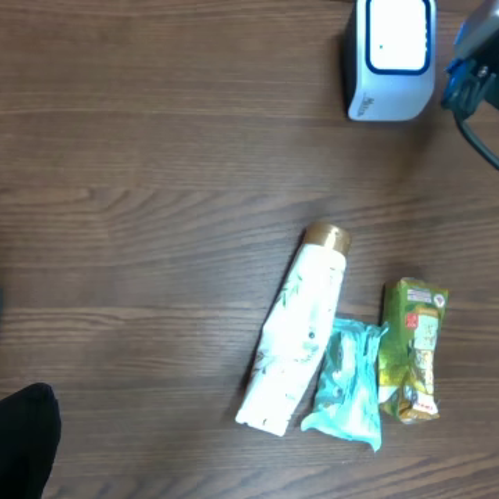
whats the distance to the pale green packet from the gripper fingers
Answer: 357 millimetres.
